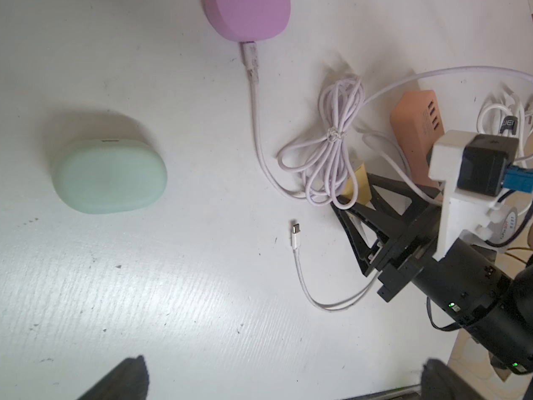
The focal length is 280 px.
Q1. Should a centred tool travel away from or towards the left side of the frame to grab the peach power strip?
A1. Away from.

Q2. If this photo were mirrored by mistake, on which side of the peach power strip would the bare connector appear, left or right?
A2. Right.

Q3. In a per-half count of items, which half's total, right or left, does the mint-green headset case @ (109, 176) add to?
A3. Left.

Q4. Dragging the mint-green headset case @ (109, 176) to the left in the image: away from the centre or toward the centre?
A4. Away from the centre.

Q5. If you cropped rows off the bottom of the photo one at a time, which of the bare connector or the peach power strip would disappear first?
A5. The bare connector.

